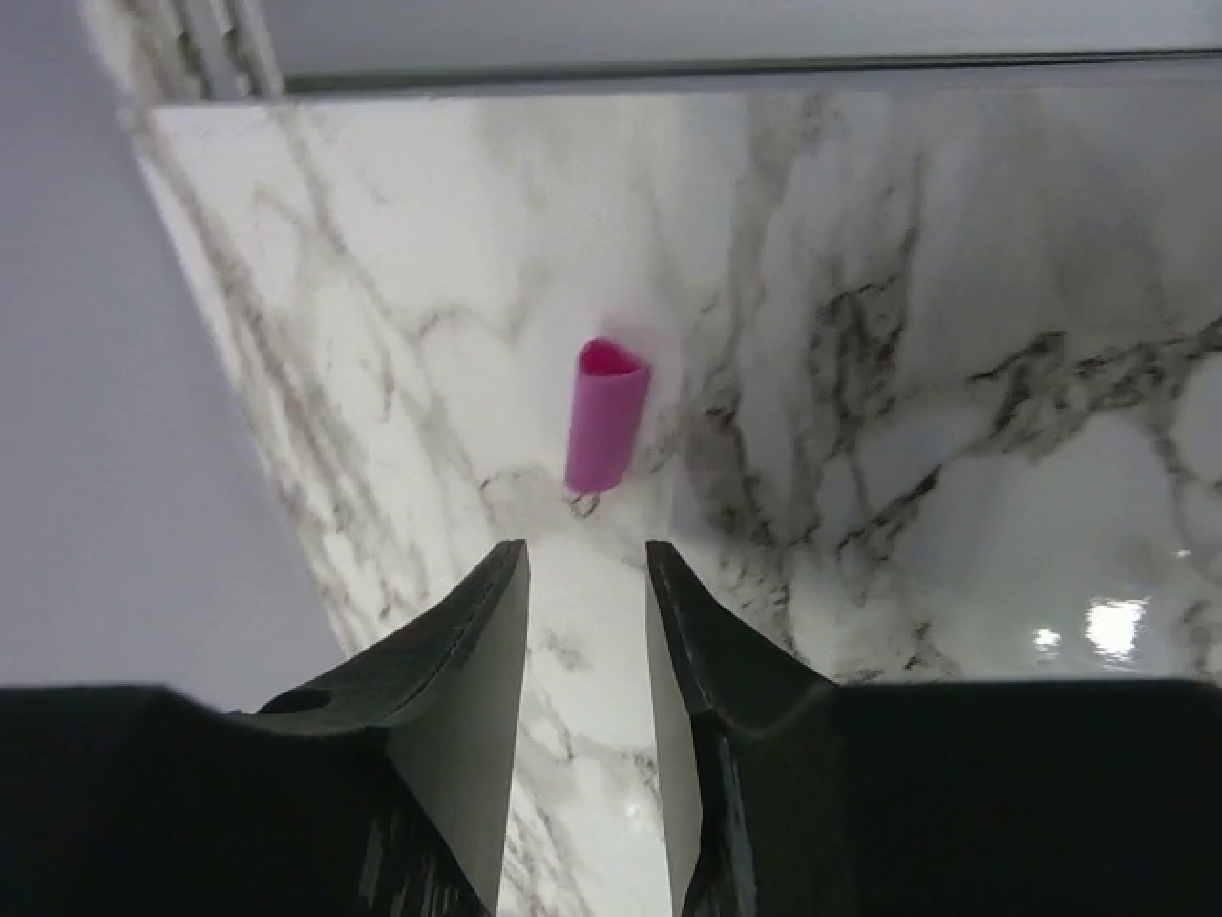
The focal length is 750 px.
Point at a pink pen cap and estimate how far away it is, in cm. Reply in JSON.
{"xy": [606, 413], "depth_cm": 14.1}
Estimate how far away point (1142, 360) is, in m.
0.087
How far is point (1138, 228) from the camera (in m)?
0.081
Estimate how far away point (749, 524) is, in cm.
14.1
